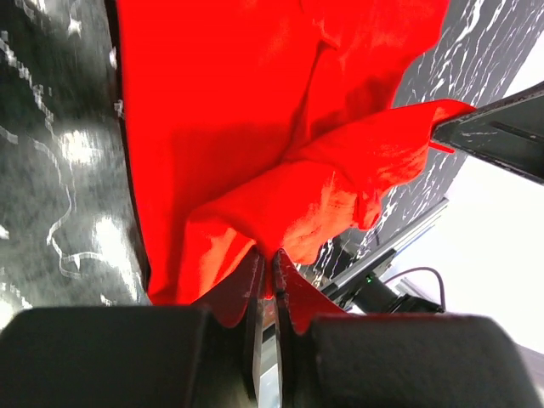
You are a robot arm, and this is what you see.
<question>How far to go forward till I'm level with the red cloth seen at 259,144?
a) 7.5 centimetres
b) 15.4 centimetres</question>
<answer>a</answer>
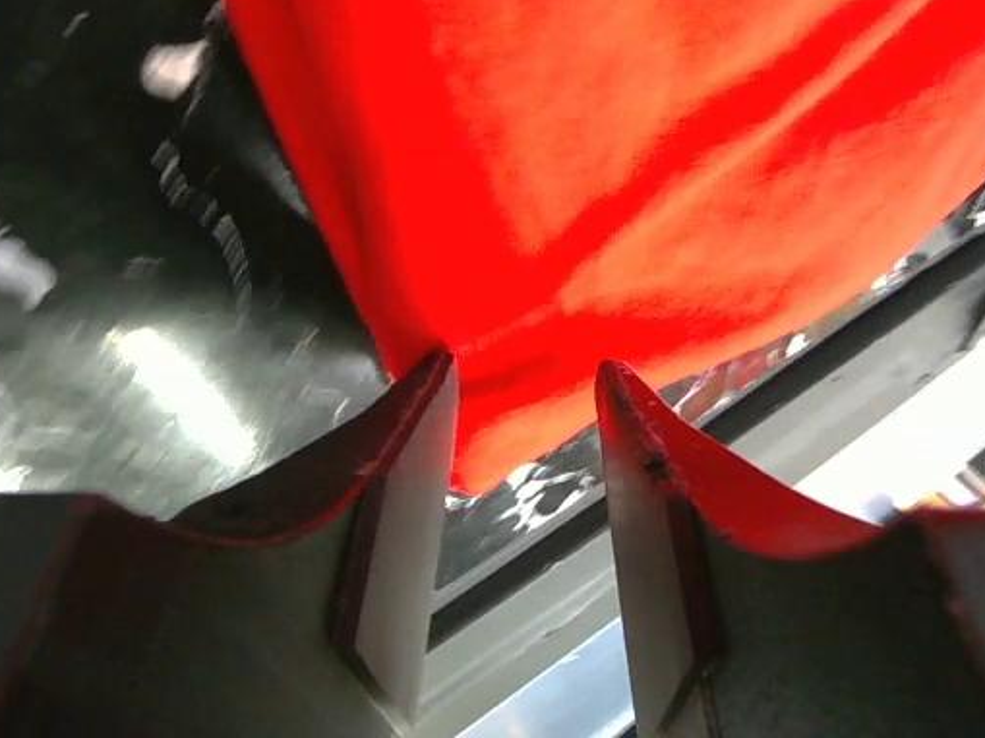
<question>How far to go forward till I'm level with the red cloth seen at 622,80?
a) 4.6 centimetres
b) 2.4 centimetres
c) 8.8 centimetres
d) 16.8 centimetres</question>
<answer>b</answer>
